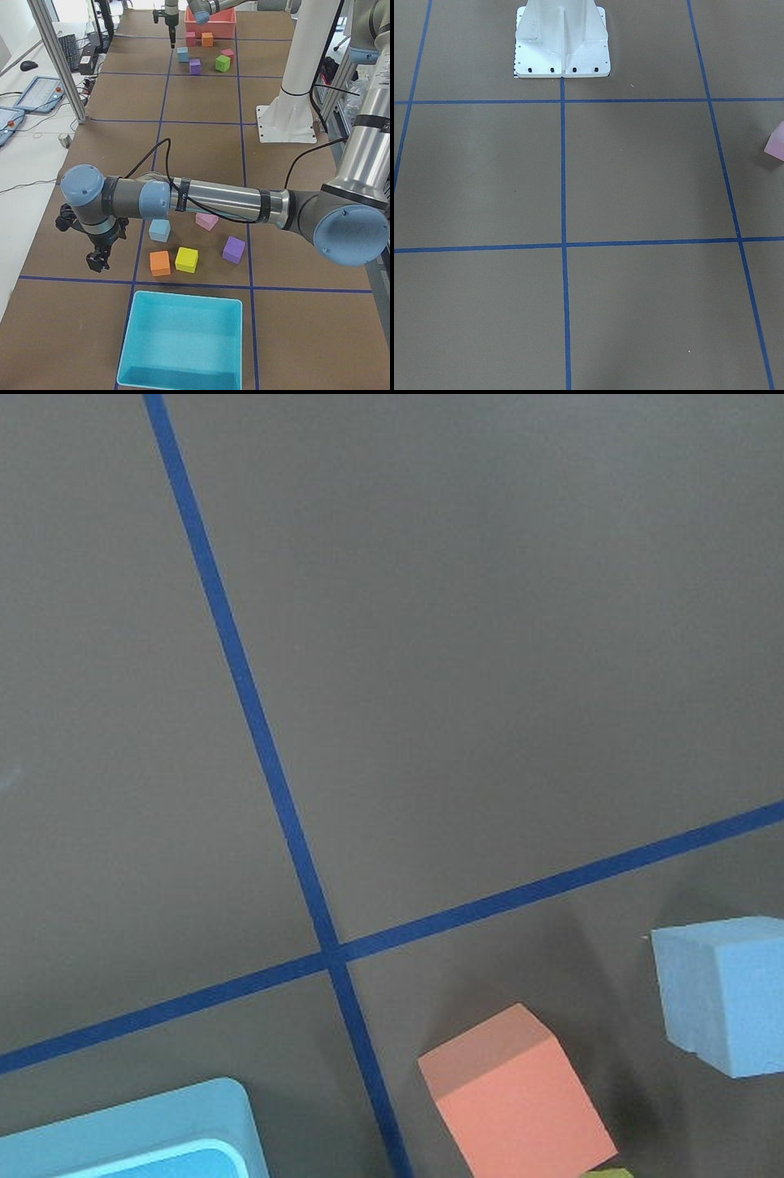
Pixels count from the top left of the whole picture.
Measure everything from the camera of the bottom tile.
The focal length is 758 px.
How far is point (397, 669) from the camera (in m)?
0.398
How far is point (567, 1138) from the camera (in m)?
0.331
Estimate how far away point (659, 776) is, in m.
0.398
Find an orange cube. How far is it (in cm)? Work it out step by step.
Location: (514, 1089)
Edges: (455, 1141), (575, 1074)
Size in the image = √((575 − 455)² + (1141 − 1074)²) = 137 px
Actual size ≈ 6.0 cm
Distance = focal length × actual size / size in the image = 758 × 6.0 / 137 = 33.2 cm
